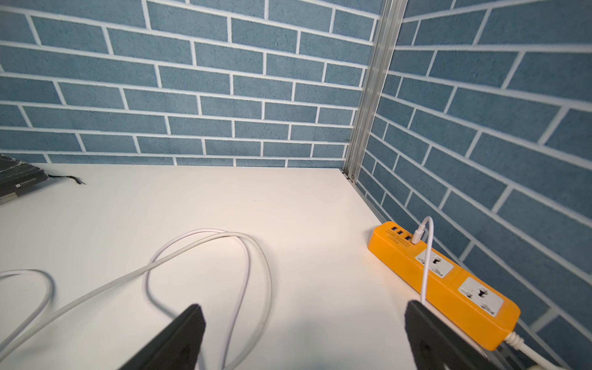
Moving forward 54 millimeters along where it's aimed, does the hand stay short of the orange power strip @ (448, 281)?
Yep
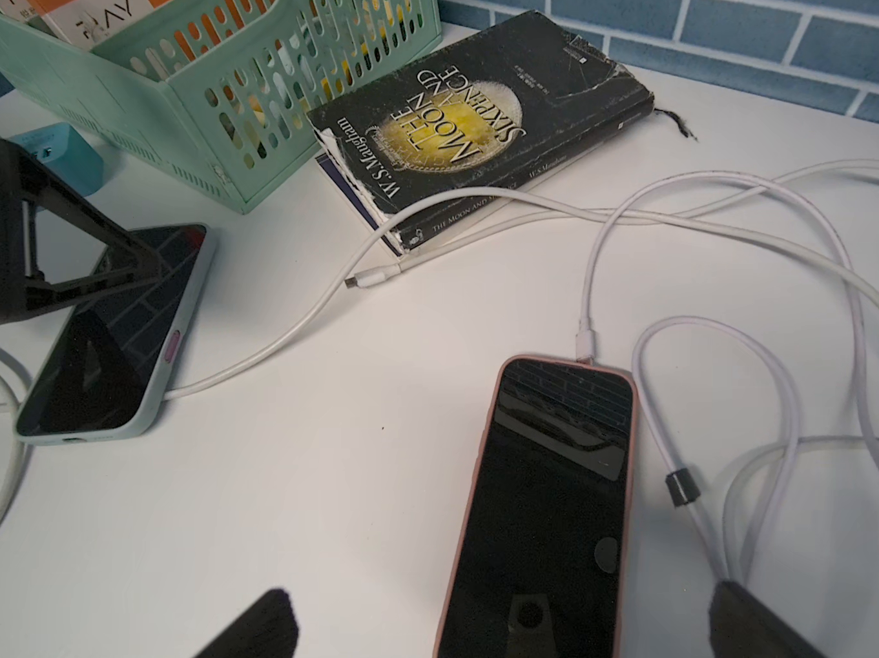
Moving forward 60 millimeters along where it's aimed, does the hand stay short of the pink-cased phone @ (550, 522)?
Yep
